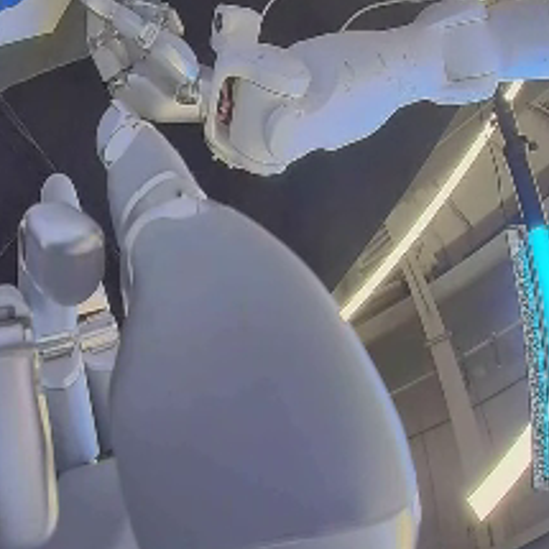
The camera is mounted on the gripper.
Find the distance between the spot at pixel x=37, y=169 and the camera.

0.79 m

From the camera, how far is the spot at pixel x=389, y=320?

3.08 m

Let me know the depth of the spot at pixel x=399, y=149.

1.40 m

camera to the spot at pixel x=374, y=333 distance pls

3.13 m

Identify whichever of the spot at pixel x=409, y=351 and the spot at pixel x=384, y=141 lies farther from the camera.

The spot at pixel x=409, y=351

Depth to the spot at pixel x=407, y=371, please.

2.92 m

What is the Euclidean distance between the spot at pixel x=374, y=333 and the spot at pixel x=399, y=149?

1.95 m

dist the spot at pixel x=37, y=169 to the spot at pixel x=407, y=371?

2.94 m

